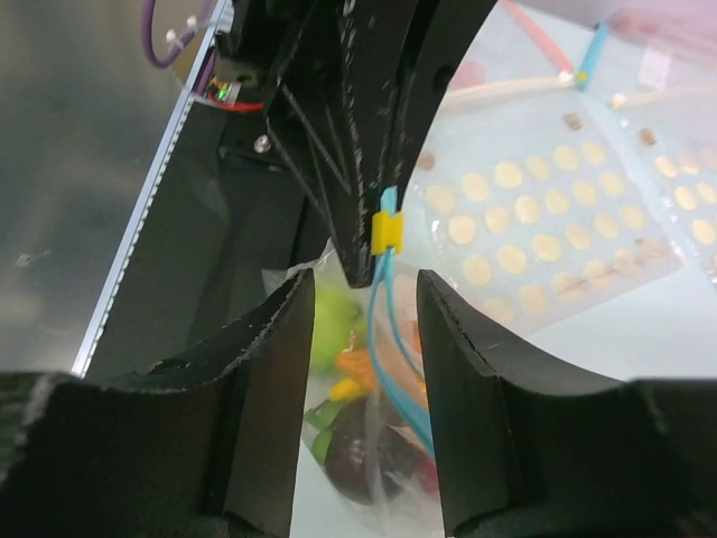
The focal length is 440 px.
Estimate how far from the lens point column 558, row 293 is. Somewhere near 43.6 cm.
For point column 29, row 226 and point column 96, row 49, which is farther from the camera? I'd go with point column 96, row 49.
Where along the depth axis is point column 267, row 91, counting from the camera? It's 17.3 cm away.
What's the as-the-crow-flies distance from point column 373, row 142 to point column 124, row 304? Approximately 27.5 cm.
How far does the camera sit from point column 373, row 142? Somewhere near 15.3 cm.
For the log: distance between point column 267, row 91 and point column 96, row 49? I get 39.5 cm.
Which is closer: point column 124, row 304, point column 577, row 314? Point column 124, row 304 is nearer.
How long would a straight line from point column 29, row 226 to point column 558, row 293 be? 48.8 cm or so.
